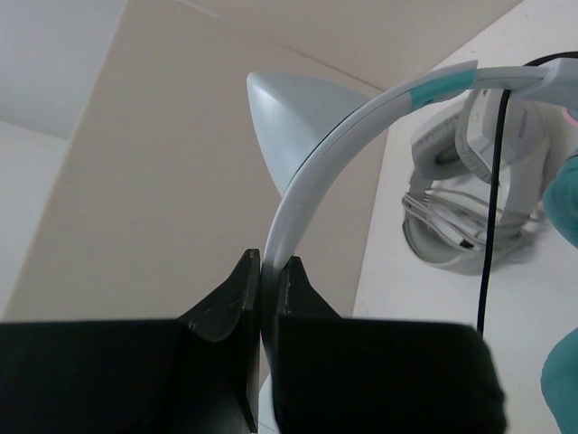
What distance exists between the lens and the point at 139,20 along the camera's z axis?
0.605 m

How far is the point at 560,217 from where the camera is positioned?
14.8 cm

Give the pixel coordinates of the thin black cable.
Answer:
(492, 199)

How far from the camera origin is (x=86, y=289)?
0.527 meters

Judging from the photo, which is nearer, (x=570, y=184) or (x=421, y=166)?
(x=570, y=184)

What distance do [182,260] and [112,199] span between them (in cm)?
14.6

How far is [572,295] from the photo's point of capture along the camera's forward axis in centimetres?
31.6

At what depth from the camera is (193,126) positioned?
61.1 centimetres

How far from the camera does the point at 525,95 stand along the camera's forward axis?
0.409 ft

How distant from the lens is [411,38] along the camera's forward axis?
592mm

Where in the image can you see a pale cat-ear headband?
[361, 117]

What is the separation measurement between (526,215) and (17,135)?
1.740m

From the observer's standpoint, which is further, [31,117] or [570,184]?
[31,117]

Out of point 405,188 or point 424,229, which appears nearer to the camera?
point 424,229

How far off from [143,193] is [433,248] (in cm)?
44.7

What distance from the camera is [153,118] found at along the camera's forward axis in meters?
0.591

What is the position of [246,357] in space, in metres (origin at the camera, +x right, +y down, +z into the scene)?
(-0.009, 0.028, 0.072)

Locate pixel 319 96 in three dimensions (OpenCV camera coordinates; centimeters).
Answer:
(1.1, -4.6, 13.0)

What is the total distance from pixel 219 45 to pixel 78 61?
514mm
